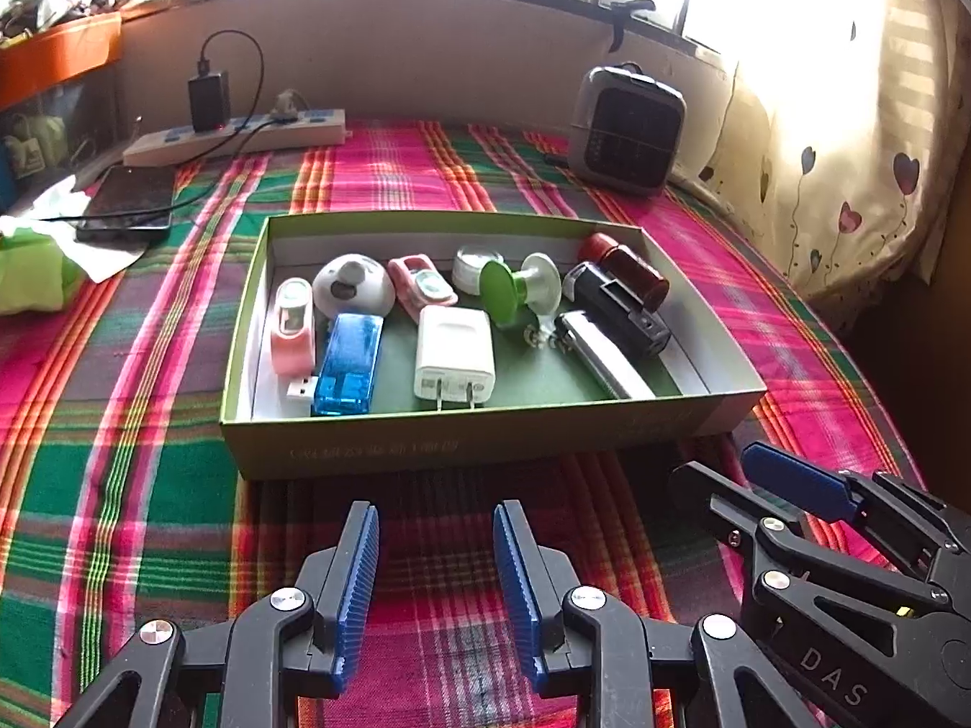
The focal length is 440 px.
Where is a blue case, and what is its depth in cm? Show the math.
Location: (347, 373)
Opposite edges: (323, 362), (375, 370)
Apparent size = sqrt((375 - 323)^2 + (370 - 362)^2) = 53 px
Actual size ≈ 2.2 cm
Distance from the camera = focal length * actual size / apparent size = 440 * 2.2 / 53 = 18.3 cm
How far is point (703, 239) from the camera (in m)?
0.372
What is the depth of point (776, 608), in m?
0.067
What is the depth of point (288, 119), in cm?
38.2
